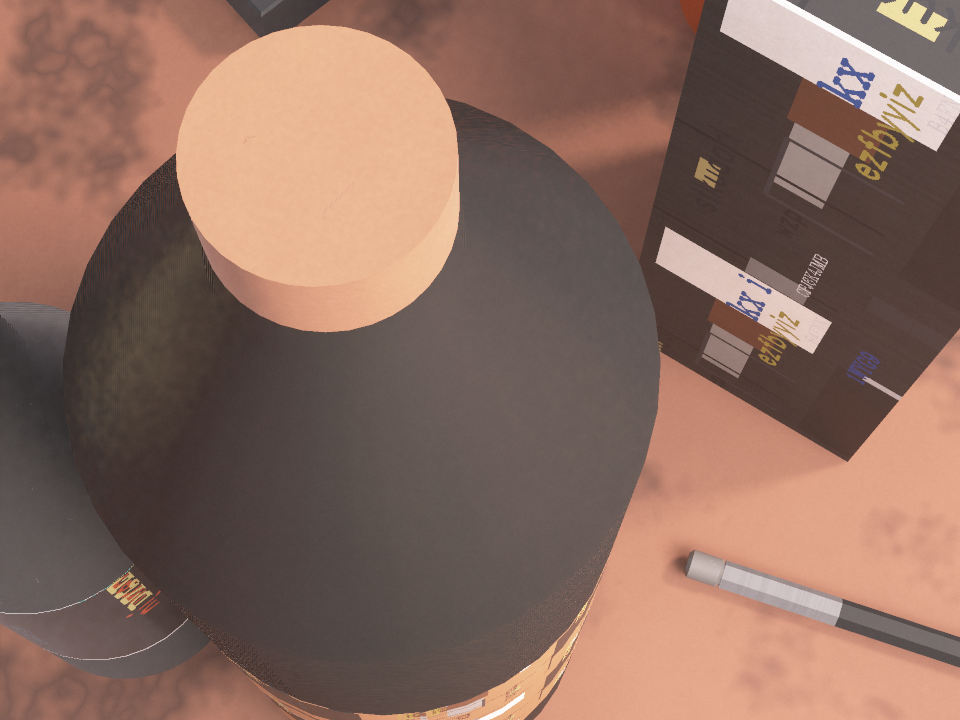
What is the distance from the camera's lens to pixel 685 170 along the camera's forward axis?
396 mm

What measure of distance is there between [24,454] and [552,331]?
127 millimetres

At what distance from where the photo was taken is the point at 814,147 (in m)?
0.353

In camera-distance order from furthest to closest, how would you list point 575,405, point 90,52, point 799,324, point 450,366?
point 90,52
point 799,324
point 575,405
point 450,366

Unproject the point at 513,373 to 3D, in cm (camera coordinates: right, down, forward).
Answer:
(0.4, 0.2, 23.3)

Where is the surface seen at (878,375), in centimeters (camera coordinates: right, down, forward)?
(9.4, 0.4, 43.6)

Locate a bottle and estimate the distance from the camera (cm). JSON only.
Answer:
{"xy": [365, 386], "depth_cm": 21.9}

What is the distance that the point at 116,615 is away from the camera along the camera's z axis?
40.4 centimetres

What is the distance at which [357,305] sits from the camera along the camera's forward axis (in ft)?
0.654

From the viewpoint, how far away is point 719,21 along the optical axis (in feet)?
1.086

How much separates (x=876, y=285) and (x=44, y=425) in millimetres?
176

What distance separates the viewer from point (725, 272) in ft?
1.425

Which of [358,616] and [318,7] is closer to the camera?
[358,616]

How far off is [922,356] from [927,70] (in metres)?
0.115

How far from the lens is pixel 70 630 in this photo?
15.88 inches

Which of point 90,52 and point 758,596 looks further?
point 90,52

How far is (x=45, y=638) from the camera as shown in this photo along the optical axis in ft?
1.360

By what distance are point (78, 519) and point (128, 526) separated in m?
0.093
